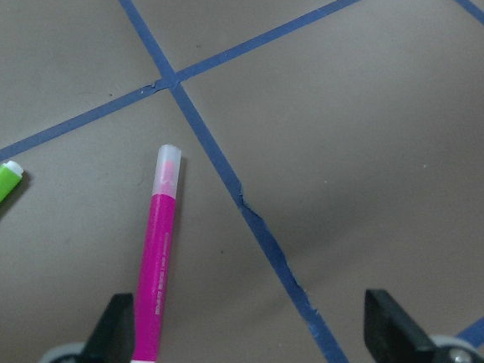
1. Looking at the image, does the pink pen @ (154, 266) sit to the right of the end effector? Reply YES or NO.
NO.
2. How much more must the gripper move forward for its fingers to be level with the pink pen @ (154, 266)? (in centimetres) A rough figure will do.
Roughly 6 cm.
